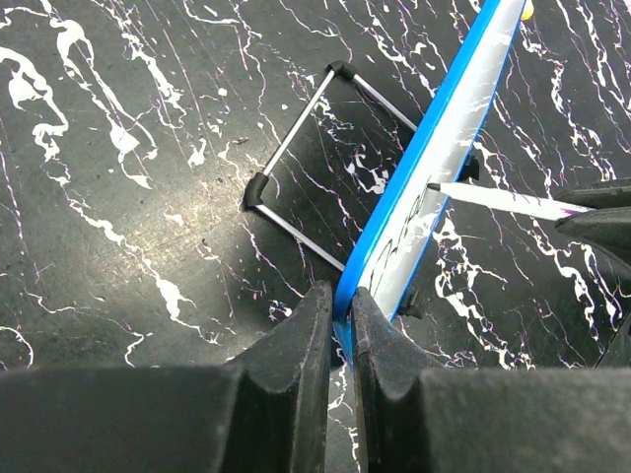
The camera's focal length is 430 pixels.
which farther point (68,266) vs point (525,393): Point (68,266).
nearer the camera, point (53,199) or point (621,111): Point (53,199).
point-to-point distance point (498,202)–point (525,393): 19.3 centimetres.
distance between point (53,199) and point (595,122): 58.2 centimetres.
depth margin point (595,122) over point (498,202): 30.5 centimetres.
